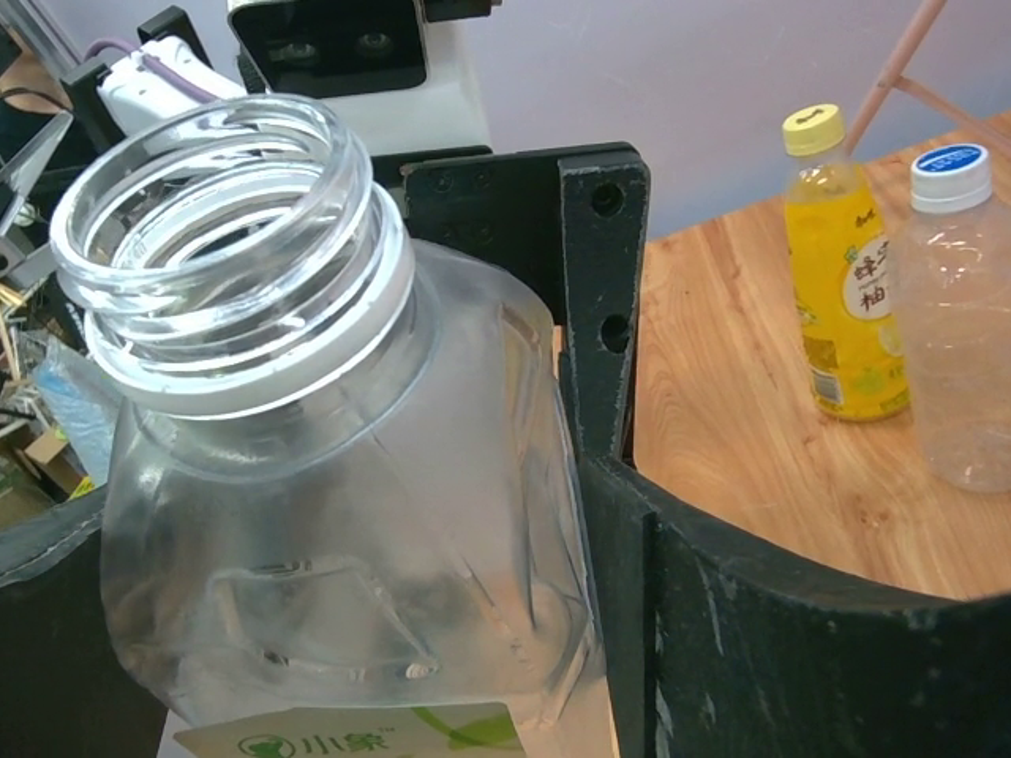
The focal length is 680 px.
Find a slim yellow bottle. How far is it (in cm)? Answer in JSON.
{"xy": [836, 229], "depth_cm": 39.9}
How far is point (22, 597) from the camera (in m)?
0.078
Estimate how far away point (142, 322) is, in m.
0.089
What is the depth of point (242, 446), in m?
0.099
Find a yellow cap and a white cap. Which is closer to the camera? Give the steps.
Yellow cap: at (812, 127), depth ≈ 37.9 cm
White cap: at (953, 169), depth ≈ 31.5 cm
Comparison: 31.5 < 37.9
Answer: white cap
